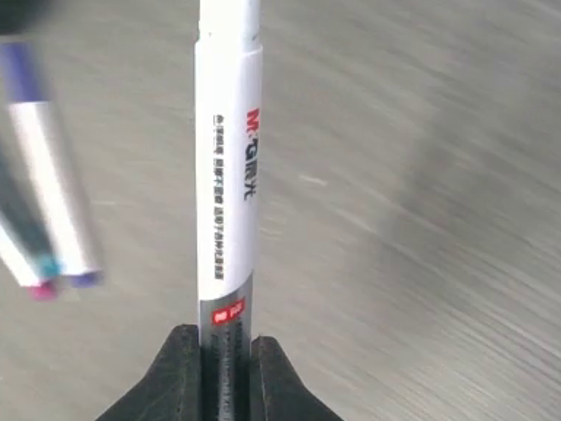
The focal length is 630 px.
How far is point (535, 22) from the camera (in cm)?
23.9
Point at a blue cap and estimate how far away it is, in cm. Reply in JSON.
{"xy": [13, 53], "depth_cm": 30.0}
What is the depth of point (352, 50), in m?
0.26
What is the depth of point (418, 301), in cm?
26.7
